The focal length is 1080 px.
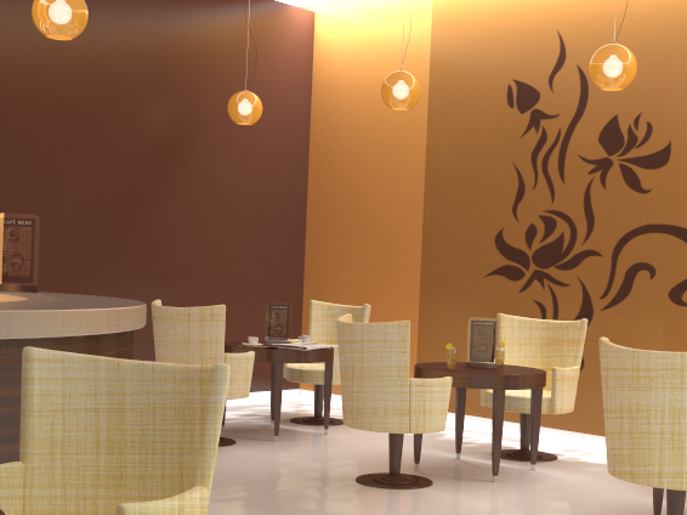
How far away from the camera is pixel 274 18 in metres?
10.3

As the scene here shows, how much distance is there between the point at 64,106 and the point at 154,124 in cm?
94

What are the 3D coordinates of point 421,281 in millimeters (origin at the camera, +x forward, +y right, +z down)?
(9527, 696, 211)

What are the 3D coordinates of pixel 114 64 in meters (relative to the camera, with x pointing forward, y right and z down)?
(8.93, -1.86, -1.56)

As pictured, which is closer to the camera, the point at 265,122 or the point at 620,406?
the point at 620,406

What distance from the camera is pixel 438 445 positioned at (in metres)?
8.07

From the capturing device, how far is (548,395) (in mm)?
7576

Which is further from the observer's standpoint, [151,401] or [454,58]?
[454,58]

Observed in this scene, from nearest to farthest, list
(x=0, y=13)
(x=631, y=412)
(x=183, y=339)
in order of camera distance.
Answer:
(x=631, y=412) → (x=183, y=339) → (x=0, y=13)

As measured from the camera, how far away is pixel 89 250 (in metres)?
8.76

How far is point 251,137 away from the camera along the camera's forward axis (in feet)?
33.2

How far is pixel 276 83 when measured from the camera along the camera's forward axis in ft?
33.8

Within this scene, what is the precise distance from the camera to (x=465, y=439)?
8.42 metres

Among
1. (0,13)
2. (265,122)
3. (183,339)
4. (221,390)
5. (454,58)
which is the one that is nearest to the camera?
(221,390)

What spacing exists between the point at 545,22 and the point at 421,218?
6.56ft

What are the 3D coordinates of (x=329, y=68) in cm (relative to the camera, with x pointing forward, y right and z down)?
(1048, -13, -182)

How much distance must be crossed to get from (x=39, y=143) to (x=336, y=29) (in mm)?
3341

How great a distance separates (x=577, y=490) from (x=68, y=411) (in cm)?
405

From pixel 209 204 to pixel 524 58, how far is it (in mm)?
3068

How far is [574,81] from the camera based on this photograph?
334 inches

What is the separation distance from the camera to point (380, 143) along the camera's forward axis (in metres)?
9.96

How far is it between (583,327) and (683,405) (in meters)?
2.86
